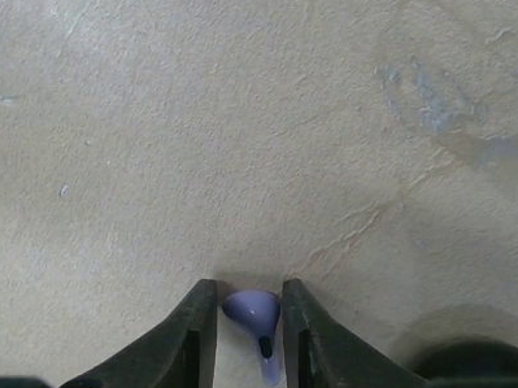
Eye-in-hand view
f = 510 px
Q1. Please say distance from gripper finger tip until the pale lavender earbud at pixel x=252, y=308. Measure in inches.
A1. 0.2 inches

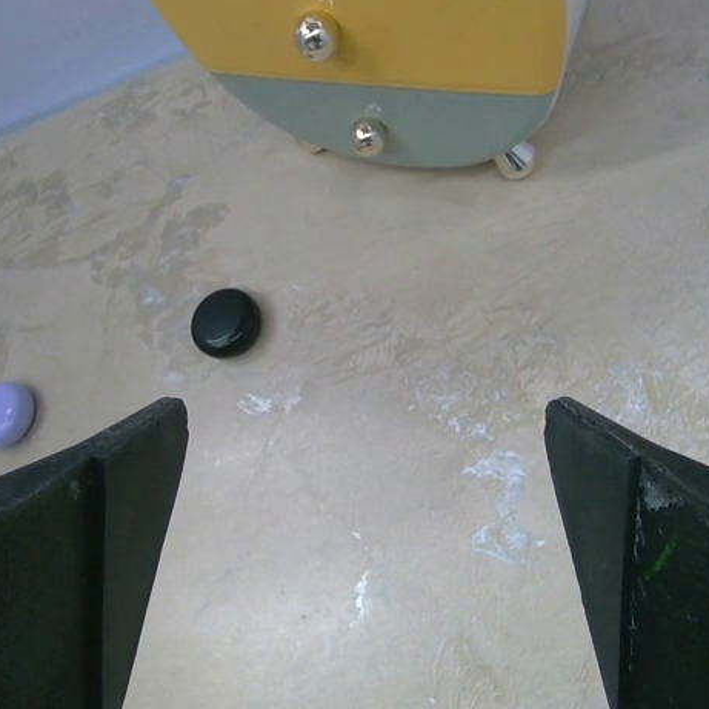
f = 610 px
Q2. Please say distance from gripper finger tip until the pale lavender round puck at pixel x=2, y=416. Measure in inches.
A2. 15.3 inches

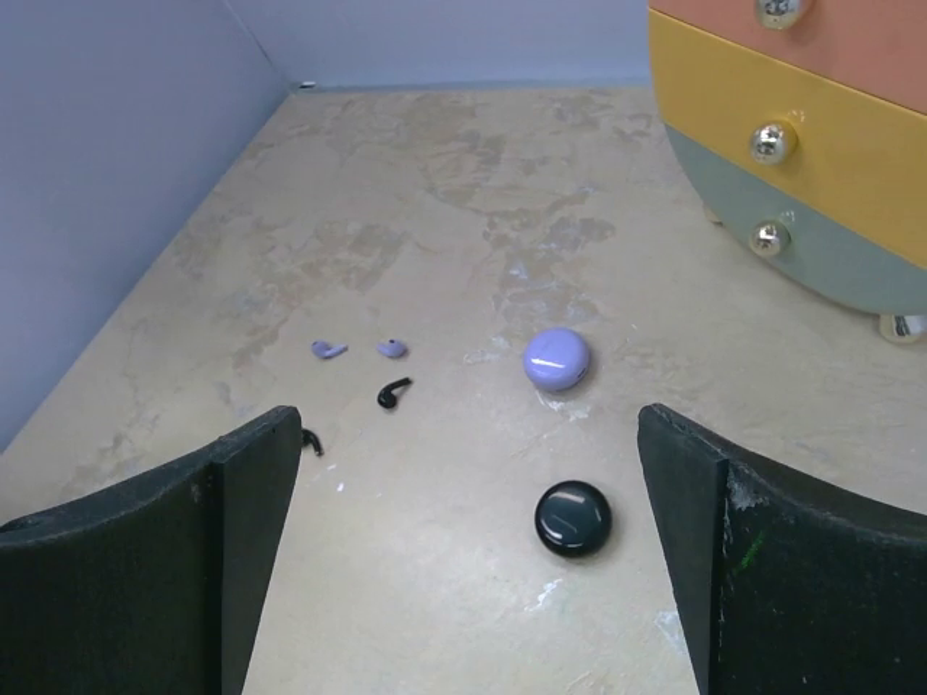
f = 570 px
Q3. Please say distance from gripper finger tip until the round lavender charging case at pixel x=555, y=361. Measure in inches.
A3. 10.8 inches

